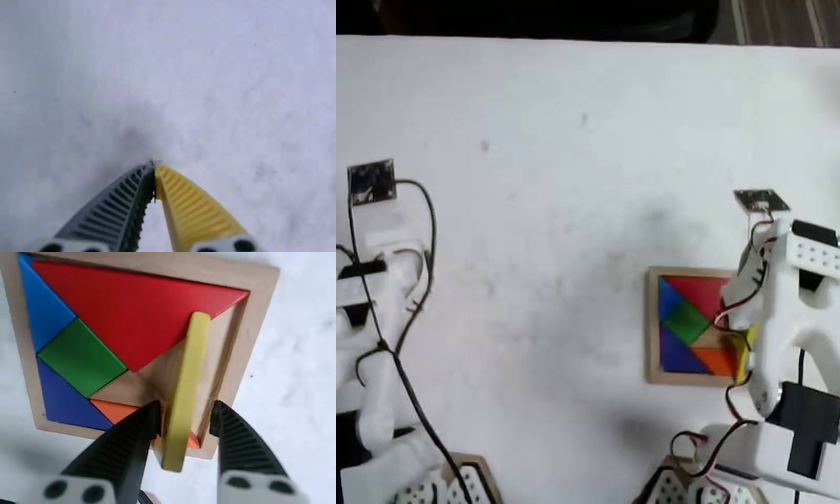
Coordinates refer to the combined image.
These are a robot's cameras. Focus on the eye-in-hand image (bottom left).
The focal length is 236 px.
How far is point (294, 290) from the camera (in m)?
0.107
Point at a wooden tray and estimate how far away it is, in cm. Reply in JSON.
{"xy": [260, 315], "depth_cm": 10.7}
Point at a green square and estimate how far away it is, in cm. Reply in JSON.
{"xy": [80, 356], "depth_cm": 12.2}
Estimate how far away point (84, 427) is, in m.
0.153
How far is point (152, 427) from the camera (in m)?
0.116
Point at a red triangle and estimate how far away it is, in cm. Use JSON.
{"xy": [136, 310], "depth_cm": 10.8}
